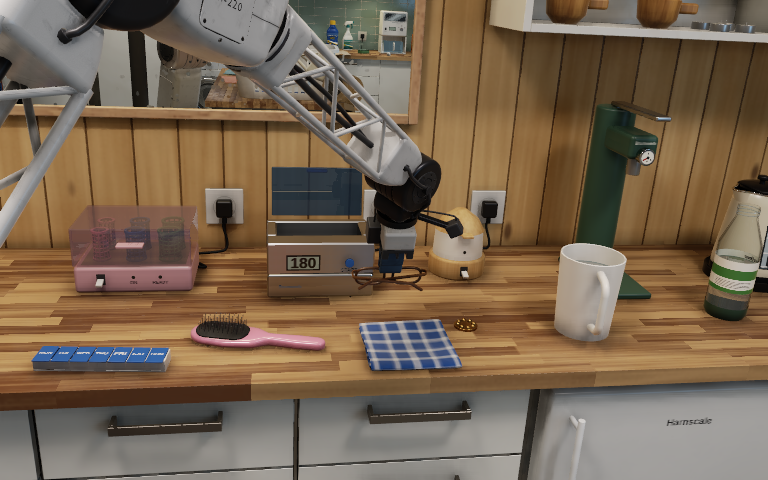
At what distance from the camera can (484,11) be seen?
1.526 meters

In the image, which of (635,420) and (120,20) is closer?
(120,20)

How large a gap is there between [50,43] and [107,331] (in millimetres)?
803

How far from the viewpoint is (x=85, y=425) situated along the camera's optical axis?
1.093 metres

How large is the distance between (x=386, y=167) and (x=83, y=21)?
0.525 metres

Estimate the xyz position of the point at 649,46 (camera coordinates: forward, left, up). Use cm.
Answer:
(161.1, -61.4, 44.7)

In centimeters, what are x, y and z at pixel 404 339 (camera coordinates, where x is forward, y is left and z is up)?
(122.3, -3.6, -17.5)

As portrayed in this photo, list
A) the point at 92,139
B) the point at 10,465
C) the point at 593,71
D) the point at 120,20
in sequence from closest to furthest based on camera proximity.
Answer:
the point at 120,20 < the point at 10,465 < the point at 92,139 < the point at 593,71

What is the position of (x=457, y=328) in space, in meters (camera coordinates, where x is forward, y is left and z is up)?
(1.284, -0.135, -0.163)

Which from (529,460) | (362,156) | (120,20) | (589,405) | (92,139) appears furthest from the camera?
(92,139)

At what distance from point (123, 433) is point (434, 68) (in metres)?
0.978

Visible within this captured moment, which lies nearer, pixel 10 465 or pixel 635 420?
pixel 10 465

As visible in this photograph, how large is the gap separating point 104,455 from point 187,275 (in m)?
0.376

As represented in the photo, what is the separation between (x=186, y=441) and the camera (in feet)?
3.710

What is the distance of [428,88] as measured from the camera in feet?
5.137

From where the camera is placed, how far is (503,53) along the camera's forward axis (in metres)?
1.565

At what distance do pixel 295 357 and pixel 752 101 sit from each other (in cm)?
129.2

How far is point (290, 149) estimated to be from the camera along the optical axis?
156.5 centimetres

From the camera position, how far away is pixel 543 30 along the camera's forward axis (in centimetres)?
133.9

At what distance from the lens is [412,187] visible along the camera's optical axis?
3.477 ft

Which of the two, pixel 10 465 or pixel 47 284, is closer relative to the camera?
pixel 10 465

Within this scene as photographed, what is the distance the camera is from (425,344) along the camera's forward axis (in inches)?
47.67

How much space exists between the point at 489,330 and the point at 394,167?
432mm
